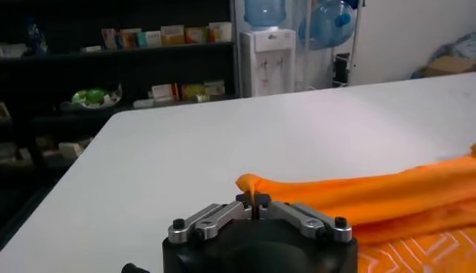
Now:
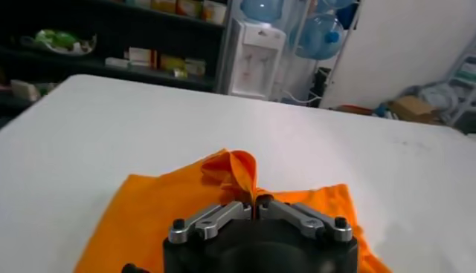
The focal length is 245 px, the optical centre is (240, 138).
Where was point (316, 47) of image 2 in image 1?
[328, 34]
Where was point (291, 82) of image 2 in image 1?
[311, 78]
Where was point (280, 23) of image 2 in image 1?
[286, 22]
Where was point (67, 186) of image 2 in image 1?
[137, 210]
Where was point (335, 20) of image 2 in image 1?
[342, 2]
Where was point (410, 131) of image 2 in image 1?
[466, 83]
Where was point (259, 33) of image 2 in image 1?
[269, 37]
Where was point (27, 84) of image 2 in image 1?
[72, 144]
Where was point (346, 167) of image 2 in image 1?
[411, 132]
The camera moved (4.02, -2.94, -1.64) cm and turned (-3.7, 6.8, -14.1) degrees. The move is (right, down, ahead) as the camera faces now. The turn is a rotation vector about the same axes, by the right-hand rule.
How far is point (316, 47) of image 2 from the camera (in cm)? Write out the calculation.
Match in image 1: (328, 34)
Lens distortion: small
Without the rotation = (328, 34) rotated by (3.7, -6.8, 14.1) degrees = (322, 41)
Parallax in x = 322 - 316 = 6 px, too small to triangulate
Estimated depth ~ 155.5 cm
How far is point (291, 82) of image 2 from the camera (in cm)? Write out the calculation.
Match in image 1: (311, 78)
Lens distortion: small
Without the rotation = (311, 78) rotated by (3.7, -6.8, 14.1) degrees = (296, 79)
Parallax in x = 296 - 291 = 5 px, too small to triangulate
Estimated depth ~ 209.4 cm
